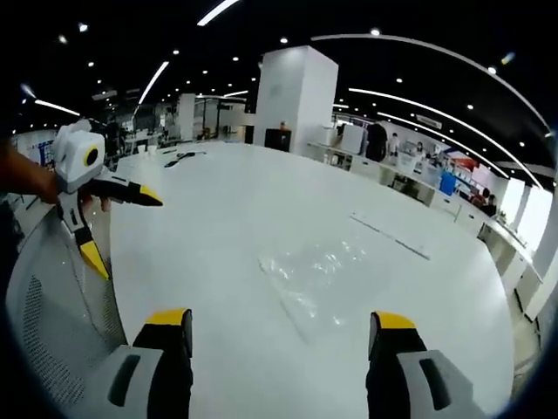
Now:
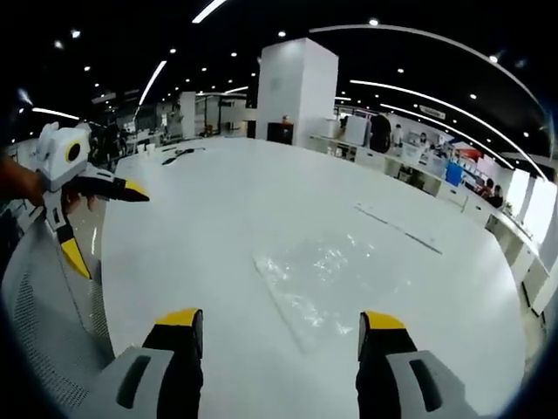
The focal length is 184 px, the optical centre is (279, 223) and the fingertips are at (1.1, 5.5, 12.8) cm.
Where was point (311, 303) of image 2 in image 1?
[312, 300]
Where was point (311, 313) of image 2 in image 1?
[313, 308]
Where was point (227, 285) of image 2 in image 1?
[234, 283]
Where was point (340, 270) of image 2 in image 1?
[335, 272]
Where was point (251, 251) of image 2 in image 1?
[255, 254]
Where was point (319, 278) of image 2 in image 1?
[317, 278]
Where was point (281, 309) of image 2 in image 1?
[285, 305]
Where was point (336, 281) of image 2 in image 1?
[334, 282]
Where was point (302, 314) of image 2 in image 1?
[305, 310]
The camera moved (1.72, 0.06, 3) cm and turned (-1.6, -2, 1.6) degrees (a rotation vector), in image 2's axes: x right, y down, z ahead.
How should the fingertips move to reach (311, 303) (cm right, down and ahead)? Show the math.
Same point in image 1: (312, 300)
Lens distortion: small
Corrected for the turn = (312, 300) rotated by (1.6, 2, -1.6) degrees = (320, 294)
Shift in x = 320 - 311 = 9 px, too small to triangulate
Depth ~ 22.2 cm
Right of the camera ~ 4.2 cm
Down from the camera ~ 10.4 cm
Offset = (right, down, depth) - fingertips = (4.2, 10.4, 22.2) - (1.1, 5.5, 12.8) = (3.1, 4.9, 9.4) cm
Between the fingers? no
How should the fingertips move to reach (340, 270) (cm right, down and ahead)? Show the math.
Same point in image 1: (335, 272)
Lens distortion: small
Corrected for the turn = (335, 272) rotated by (1.6, 2, -1.6) degrees = (343, 265)
Shift in y = 265 - 270 = -5 px, too small to triangulate
Depth ~ 27.7 cm
Right of the camera ~ 9.8 cm
Down from the camera ~ 7.5 cm
Offset = (right, down, depth) - fingertips = (9.8, 7.5, 27.7) - (1.1, 5.5, 12.8) = (8.7, 2.0, 14.9) cm
Between the fingers? no
